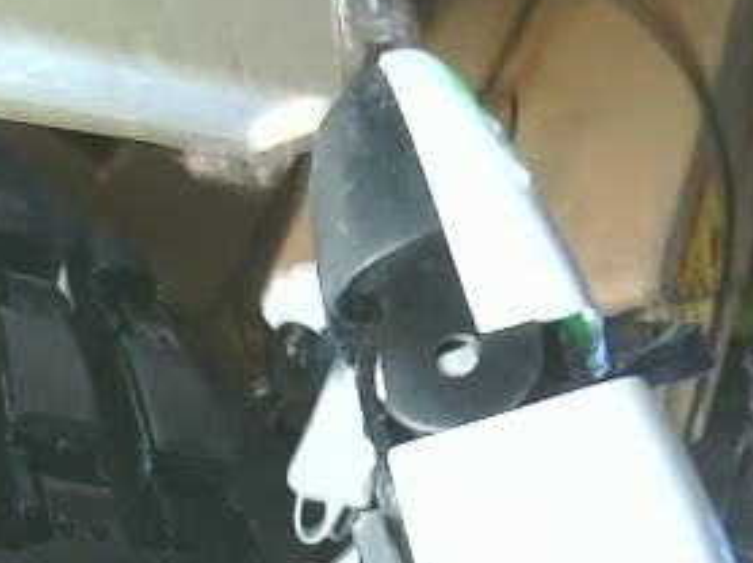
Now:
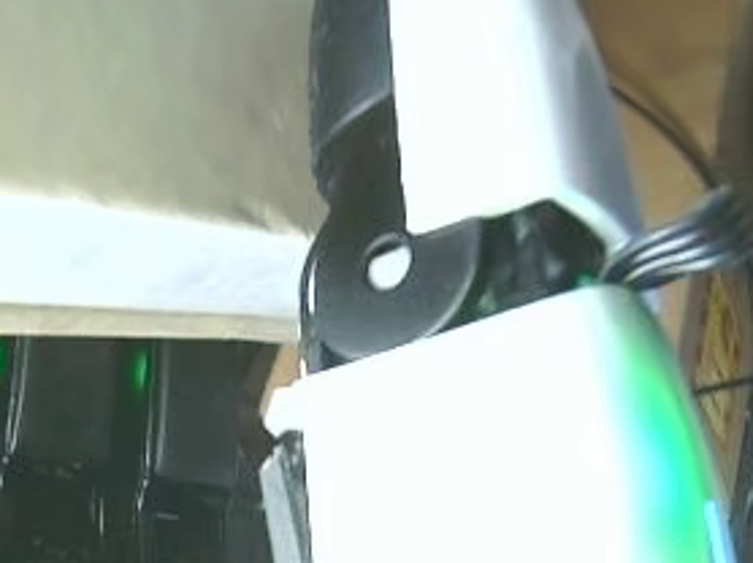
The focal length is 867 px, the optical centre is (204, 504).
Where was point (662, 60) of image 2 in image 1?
out of view
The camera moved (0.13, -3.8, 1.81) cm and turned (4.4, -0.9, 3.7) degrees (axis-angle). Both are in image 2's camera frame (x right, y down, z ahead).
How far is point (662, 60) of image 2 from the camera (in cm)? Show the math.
In image 1: out of view, so can't triangulate
Depth by eye ≈ 56.1 cm
